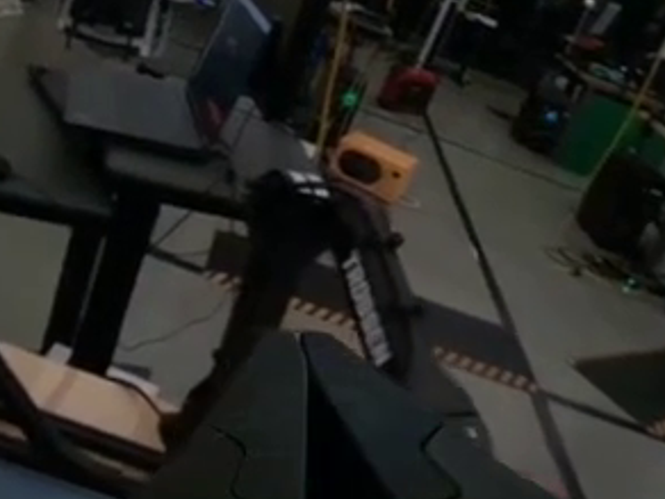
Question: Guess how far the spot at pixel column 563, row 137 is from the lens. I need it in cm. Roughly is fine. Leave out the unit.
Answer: 583

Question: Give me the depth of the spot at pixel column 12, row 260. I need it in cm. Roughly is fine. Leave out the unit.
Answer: 253

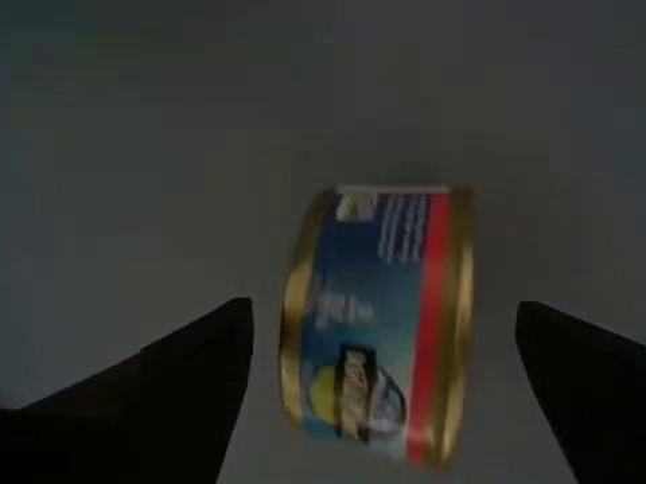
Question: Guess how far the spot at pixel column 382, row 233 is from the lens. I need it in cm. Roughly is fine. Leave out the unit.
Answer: 10

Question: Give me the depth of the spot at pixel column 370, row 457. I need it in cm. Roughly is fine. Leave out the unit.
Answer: 20

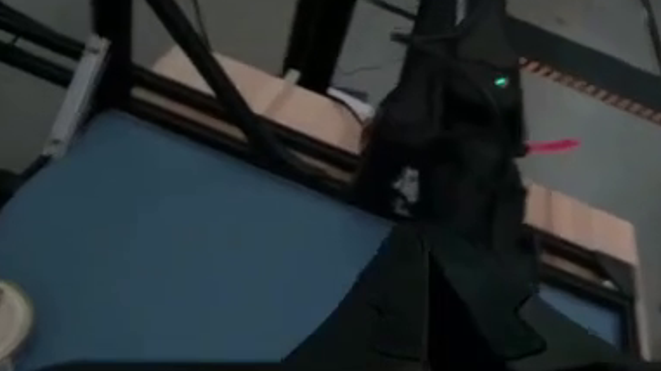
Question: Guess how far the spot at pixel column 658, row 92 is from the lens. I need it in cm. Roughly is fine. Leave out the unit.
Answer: 283

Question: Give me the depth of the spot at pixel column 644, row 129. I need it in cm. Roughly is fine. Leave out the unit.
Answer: 257

